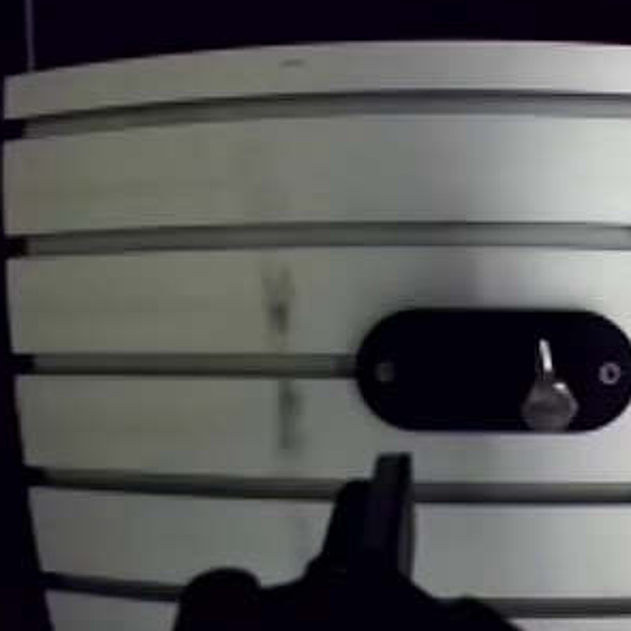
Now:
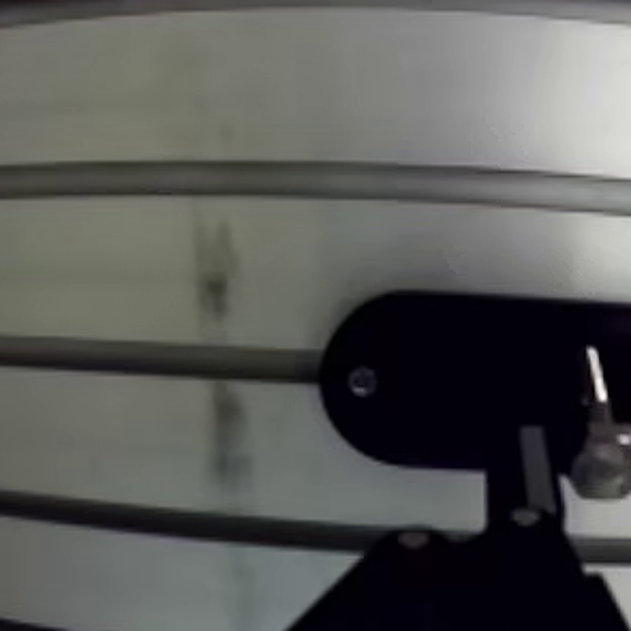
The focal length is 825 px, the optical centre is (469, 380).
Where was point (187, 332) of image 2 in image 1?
[258, 345]
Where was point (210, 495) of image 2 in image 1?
[276, 465]
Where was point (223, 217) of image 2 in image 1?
[284, 262]
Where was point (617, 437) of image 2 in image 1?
[551, 385]
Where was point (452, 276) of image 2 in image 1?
[445, 297]
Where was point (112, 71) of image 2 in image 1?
[199, 161]
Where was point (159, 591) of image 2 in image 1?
[236, 544]
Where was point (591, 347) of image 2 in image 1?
[543, 341]
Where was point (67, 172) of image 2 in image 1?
[166, 233]
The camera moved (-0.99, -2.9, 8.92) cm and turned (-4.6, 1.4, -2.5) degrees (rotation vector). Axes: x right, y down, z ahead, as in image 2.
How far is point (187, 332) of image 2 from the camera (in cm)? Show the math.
In image 1: (258, 345)
Lens distortion: too large to triangulate
Estimated depth ≈ 21.4 cm
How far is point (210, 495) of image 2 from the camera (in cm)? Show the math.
In image 1: (276, 465)
Lens distortion: too large to triangulate
Estimated depth ≈ 22.7 cm
